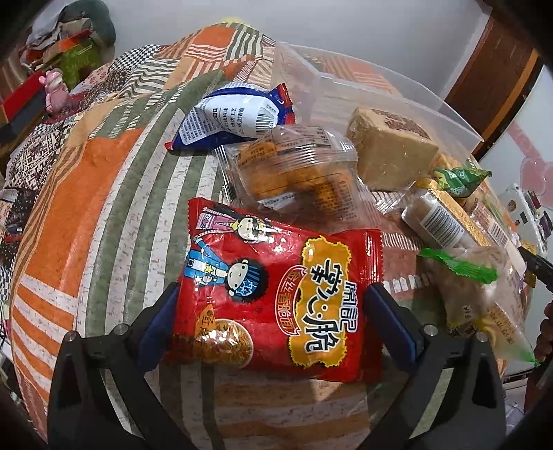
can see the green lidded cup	No.
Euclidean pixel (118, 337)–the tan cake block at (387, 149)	7.1 in.
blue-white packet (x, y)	(235, 118)
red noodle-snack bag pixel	(263, 249)
